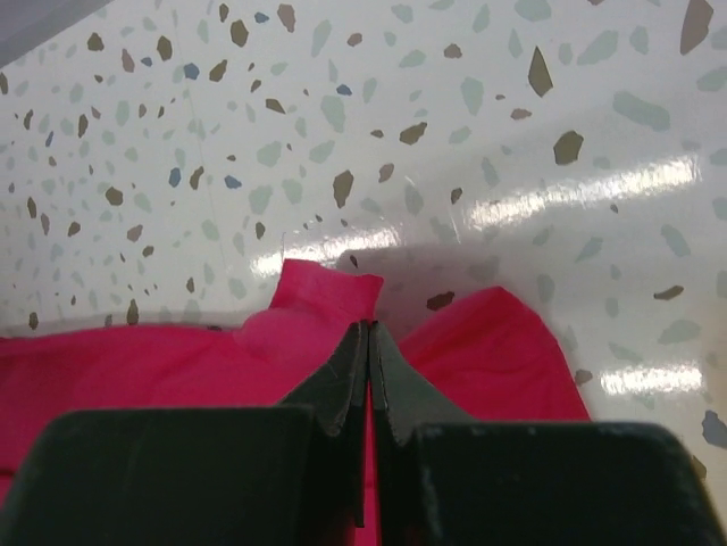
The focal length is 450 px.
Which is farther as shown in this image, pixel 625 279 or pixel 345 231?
pixel 345 231

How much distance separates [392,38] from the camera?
278 mm

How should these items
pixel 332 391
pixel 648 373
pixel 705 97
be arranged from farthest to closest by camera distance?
pixel 648 373 → pixel 705 97 → pixel 332 391

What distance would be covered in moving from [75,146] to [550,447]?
1.551ft

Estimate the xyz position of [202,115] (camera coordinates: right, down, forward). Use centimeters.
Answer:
(-12.9, -12.5, 33.8)

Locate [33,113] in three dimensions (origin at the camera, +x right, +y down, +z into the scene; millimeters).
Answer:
(-313, -154, 408)

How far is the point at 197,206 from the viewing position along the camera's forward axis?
1.146 feet

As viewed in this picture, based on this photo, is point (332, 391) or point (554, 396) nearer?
point (332, 391)

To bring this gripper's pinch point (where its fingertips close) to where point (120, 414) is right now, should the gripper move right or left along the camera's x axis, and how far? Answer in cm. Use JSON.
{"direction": "left", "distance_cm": 1.8}

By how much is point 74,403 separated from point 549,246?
0.436 m

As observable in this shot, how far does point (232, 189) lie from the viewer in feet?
1.100

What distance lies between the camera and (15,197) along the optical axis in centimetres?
43.0

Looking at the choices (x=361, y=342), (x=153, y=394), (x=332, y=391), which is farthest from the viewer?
(x=153, y=394)

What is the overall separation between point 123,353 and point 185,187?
0.158 metres

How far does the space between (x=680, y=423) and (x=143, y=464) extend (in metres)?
0.291

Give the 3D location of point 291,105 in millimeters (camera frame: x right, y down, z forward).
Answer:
(-56, -121, 309)

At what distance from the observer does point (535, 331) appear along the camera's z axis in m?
0.261

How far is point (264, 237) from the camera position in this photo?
330mm

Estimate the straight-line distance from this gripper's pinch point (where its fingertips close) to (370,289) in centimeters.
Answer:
14.8

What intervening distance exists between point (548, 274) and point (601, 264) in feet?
0.095

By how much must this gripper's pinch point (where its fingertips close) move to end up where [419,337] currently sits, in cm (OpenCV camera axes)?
(3.1, 1.8, 13.1)

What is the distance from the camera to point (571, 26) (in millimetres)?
241

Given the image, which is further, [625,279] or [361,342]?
[625,279]

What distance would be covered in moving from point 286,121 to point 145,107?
0.134 meters

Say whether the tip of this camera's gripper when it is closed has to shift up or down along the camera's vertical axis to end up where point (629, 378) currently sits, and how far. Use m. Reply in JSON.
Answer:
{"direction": "down", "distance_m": 0.038}

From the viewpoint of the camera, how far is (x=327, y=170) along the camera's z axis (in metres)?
0.305

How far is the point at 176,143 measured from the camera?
35.0 centimetres
